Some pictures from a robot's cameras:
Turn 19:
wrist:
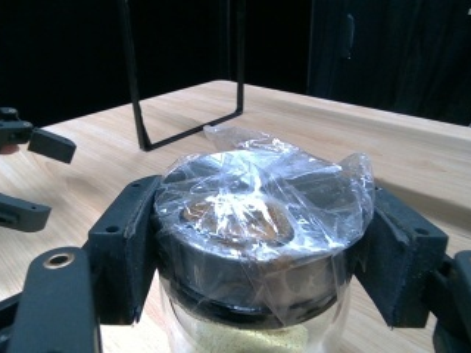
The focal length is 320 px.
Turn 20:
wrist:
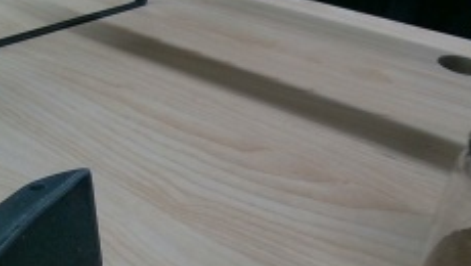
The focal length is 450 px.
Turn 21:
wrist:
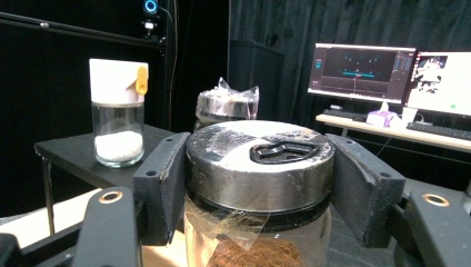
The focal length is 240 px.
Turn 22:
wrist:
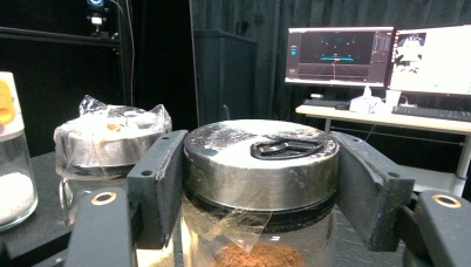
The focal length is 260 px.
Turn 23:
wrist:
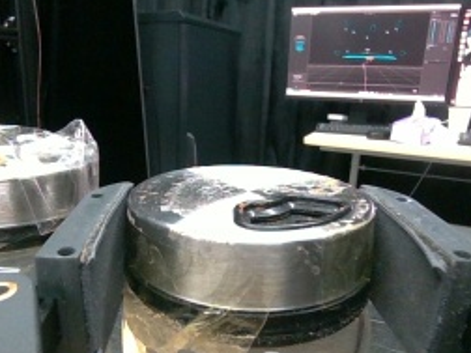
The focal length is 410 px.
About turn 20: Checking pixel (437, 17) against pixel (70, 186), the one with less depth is pixel (70, 186).
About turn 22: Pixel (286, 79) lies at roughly one hundred seventy-two centimetres from the camera.
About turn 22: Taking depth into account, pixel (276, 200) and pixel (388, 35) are one hundred seventy-four centimetres apart.
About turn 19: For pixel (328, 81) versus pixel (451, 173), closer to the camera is pixel (451, 173).
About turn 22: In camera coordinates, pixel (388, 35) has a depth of one hundred forty-six centimetres.
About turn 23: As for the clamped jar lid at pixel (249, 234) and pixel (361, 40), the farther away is pixel (361, 40).
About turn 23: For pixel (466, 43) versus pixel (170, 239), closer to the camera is pixel (170, 239).
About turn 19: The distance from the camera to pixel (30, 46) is one hundred three centimetres.
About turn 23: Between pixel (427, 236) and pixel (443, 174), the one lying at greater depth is pixel (443, 174).
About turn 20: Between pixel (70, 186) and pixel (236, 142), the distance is twenty-one centimetres.
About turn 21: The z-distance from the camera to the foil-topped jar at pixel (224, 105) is twenty centimetres.
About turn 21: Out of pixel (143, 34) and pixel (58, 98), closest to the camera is pixel (58, 98).
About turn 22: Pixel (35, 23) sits one hundred five centimetres from the camera.
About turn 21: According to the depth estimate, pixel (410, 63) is one hundred forty-eight centimetres from the camera.
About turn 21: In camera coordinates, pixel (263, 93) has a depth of one hundred eighty-five centimetres.
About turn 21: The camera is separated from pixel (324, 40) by one hundred ninety-two centimetres.
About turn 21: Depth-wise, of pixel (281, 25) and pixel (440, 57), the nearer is pixel (440, 57).
